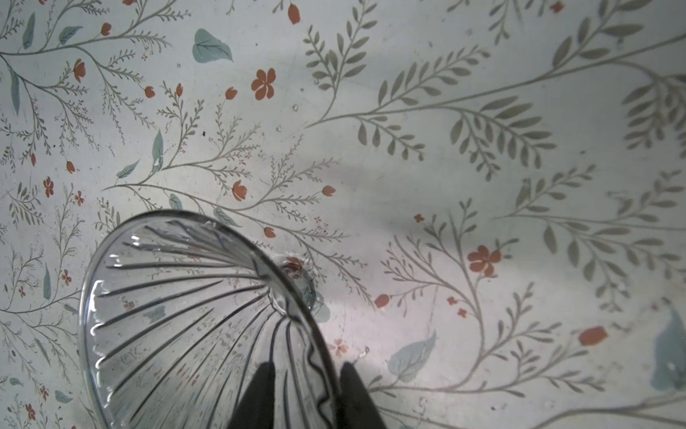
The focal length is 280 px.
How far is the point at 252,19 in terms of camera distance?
15.6cm

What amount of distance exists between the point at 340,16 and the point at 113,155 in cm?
19.0

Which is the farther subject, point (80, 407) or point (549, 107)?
point (80, 407)

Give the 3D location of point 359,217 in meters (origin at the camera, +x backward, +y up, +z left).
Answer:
(-0.151, -0.002, -0.007)

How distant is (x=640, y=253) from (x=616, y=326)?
0.029 metres

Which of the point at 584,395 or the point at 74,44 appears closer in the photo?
the point at 584,395

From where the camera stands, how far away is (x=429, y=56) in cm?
13.5

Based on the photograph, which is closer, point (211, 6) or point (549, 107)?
point (549, 107)

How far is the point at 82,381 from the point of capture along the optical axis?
0.236 meters

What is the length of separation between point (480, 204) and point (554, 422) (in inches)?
3.74

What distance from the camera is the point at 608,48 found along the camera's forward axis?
120mm

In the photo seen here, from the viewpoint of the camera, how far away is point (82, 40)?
19.4 cm

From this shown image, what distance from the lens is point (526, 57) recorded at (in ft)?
0.413

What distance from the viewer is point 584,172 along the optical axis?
12.5 centimetres

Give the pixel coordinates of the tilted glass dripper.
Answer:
(188, 320)

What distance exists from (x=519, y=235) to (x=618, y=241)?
32 millimetres

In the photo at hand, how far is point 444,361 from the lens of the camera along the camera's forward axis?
0.146 m

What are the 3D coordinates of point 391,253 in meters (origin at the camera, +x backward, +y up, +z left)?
(-0.148, -0.019, -0.023)
